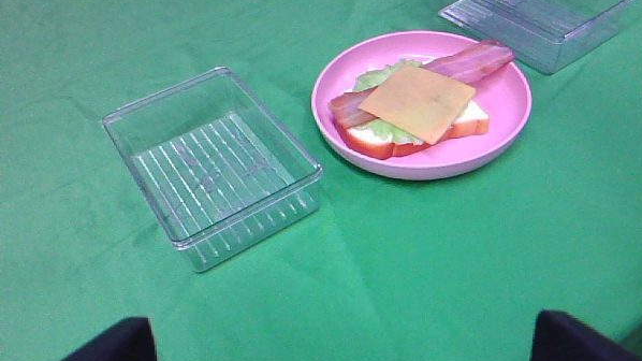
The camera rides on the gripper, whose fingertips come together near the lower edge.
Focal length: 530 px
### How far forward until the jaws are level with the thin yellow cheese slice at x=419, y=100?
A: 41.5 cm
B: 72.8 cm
A: 41.5 cm

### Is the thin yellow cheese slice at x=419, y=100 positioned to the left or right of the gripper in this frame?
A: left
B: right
B: right

